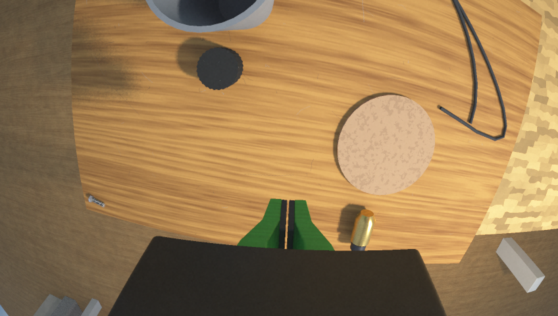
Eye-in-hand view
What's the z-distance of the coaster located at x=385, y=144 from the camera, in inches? ~9 in.
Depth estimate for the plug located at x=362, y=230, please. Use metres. ~0.26 m.
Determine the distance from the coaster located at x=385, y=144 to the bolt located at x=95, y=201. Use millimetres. ~333 mm.
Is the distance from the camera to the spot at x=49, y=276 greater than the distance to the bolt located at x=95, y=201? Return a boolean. True
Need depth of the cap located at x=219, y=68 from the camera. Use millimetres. ~201 mm.
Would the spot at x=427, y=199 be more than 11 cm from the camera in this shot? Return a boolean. True
